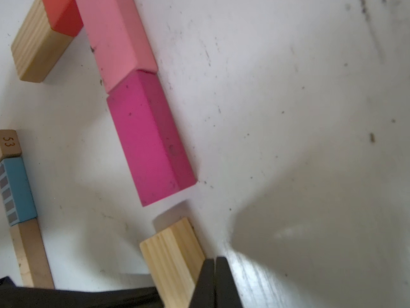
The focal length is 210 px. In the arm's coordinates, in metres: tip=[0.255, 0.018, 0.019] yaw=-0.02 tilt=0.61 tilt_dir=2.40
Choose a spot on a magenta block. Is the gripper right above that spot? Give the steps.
Magenta block: pixel (150, 138)
Spot straight below the gripper: (230, 250)
Gap right in the image ≈ -0.035 m
Gap up in the image ≈ 0.055 m
Image right, in the arm's axes = (cos(yaw), sin(yaw)) = (cos(-0.02), sin(-0.02)) = (1.000, -0.020)
Image up, in the arm's axes = (-sin(yaw), cos(yaw)) = (0.020, 1.000)
Move = gap right × image right + gap up × image up = -0.035 × (1.000, -0.020) + 0.055 × (0.020, 1.000) = (-0.034, 0.056) m
Goal = tip + move = (0.255, 0.018) + (-0.034, 0.056) = (0.221, 0.074) m
Length of the move = √((-0.034)² + 0.056²) = 0.066 m
Lined up (within 0.02 m)? 0.066 ≥ 0.02, so no
